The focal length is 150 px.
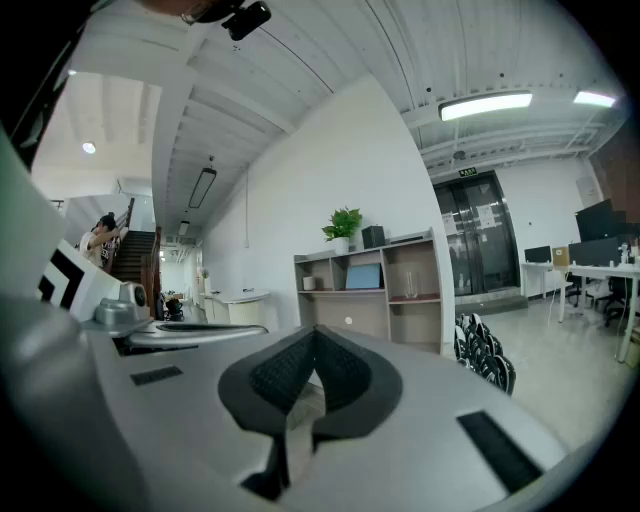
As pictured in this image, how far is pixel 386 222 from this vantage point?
83.0 cm

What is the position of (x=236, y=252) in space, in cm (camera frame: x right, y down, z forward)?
(-122.7, -0.6, 208.7)

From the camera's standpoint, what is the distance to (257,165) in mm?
1854

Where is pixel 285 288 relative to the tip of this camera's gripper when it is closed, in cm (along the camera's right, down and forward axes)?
(-30.4, 28.1, 126.5)

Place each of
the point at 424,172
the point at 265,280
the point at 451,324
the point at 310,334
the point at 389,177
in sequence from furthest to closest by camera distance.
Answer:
1. the point at 265,280
2. the point at 389,177
3. the point at 424,172
4. the point at 451,324
5. the point at 310,334

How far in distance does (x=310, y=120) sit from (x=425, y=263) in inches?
65.65

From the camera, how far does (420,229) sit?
71.4 cm

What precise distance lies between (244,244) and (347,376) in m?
2.101

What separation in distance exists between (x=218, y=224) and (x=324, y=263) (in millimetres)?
2751

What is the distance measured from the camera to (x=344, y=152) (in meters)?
1.014

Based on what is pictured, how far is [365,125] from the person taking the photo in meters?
0.901

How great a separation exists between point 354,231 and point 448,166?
2954mm

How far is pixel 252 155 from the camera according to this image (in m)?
1.891

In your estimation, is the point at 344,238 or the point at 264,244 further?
the point at 264,244

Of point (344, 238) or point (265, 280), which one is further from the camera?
point (265, 280)

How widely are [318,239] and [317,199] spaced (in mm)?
324

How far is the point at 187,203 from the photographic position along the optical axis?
256.9cm

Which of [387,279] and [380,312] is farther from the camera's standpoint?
[380,312]

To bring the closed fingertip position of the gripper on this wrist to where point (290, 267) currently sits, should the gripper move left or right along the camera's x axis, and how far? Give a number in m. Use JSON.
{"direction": "left", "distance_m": 0.246}

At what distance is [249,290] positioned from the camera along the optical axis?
1.590 meters

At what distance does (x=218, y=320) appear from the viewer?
134.0cm

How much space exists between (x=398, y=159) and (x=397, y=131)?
0.228m

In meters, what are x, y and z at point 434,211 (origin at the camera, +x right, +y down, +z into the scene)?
(0.614, -0.220, 0.668)

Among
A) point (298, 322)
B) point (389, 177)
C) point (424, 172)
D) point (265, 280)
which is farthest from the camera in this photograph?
point (265, 280)

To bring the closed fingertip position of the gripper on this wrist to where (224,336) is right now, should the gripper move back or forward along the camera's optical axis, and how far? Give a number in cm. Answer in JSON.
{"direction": "back", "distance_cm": 2.2}

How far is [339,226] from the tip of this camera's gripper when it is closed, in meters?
0.821

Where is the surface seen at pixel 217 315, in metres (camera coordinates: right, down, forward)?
(-1.063, 0.660, 1.343)
